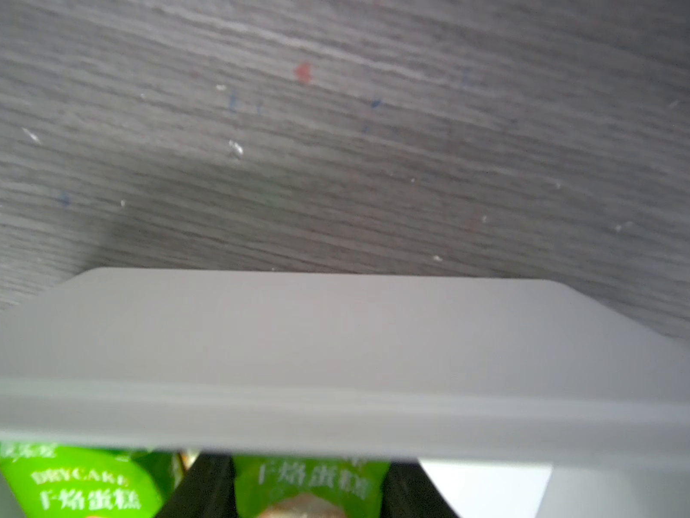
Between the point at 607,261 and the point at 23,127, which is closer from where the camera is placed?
the point at 23,127

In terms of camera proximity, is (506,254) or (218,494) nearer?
(218,494)

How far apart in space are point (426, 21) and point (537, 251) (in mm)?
69

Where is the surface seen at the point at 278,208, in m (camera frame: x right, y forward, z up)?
(-0.021, 0.087, 0.014)

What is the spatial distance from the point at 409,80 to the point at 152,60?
0.069m

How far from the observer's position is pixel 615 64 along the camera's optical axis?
0.082 metres

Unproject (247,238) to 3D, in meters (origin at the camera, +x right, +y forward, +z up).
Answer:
(-0.031, 0.089, 0.006)

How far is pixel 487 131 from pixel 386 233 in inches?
1.47

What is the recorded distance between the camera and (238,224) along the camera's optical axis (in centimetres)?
8.8

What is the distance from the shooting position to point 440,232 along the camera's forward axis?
0.092 metres

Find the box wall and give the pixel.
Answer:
(316,350)

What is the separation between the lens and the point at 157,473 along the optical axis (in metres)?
0.069

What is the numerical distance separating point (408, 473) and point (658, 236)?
9.8 cm

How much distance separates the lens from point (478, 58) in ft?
0.259

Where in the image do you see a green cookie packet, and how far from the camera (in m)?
(306,484), 0.065 m

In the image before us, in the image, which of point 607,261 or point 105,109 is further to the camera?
point 607,261

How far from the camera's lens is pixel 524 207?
0.091 meters

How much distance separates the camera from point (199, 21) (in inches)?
2.83

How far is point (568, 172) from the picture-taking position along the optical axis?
0.089 m
